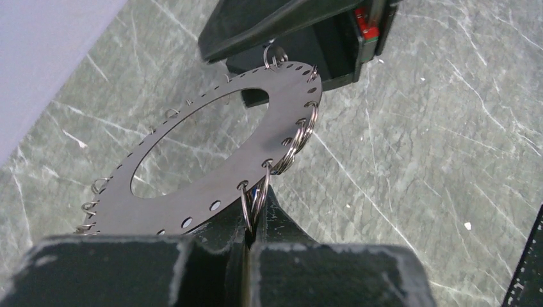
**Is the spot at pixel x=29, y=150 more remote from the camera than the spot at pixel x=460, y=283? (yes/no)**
yes

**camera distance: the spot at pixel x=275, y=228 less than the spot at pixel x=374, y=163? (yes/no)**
yes

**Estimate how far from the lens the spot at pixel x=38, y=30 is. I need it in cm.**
37.9

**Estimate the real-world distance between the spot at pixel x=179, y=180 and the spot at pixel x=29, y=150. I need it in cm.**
24.5

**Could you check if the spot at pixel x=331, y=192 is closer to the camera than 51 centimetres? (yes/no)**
yes

